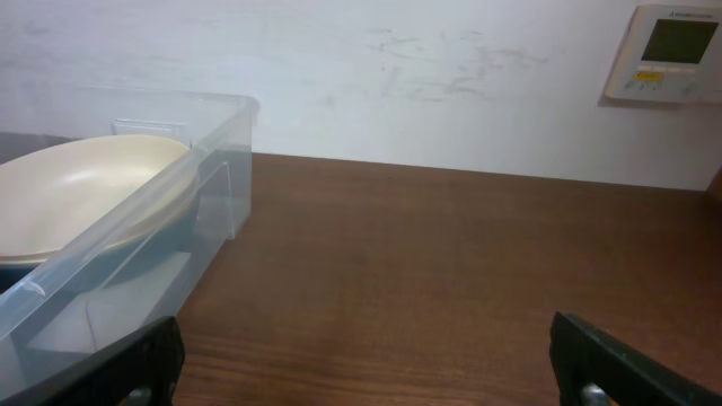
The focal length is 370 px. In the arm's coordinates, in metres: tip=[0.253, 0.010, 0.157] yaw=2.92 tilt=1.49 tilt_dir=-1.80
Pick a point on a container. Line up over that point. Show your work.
Container: at (104, 288)
Spot straight below the gripper: below the image
Error right in the image ≈ -0.137 m
Error up in the image ≈ 0.087 m
Image right, in the arm's axes = (cos(yaw), sin(yaw)) = (cos(2.92), sin(2.92)) = (-0.976, 0.220)
Image up, in the arm's axes = (-sin(yaw), cos(yaw)) = (-0.220, -0.976)
Move = error right × image right + error up × image up = -0.137 × (-0.976, 0.220) + 0.087 × (-0.220, -0.976) = (0.115, -0.115) m
Target = tip + move = (0.253, 0.010) + (0.115, -0.115) = (0.368, -0.105) m
Length of the move = √(0.115² + (-0.115)²) = 0.163 m
Lined up to begin with (within 0.02 m)? 0.163 ≥ 0.02, so no
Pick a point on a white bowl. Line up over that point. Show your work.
White bowl: at (65, 182)
Spot straight below the gripper: below the image
Error right in the image ≈ -0.311 m
Error up in the image ≈ 0.288 m
Image right, in the arm's axes = (cos(yaw), sin(yaw)) = (cos(2.92), sin(2.92)) = (-0.976, 0.220)
Image up, in the arm's axes = (-sin(yaw), cos(yaw)) = (-0.220, -0.976)
Move = error right × image right + error up × image up = -0.311 × (-0.976, 0.220) + 0.288 × (-0.220, -0.976) = (0.240, -0.350) m
Target = tip + move = (0.253, 0.010) + (0.240, -0.350) = (0.493, -0.340) m
Length of the move = √(0.240² + (-0.350)²) = 0.424 m
Lined up to begin with (within 0.02 m)? 0.424 ≥ 0.02, so no
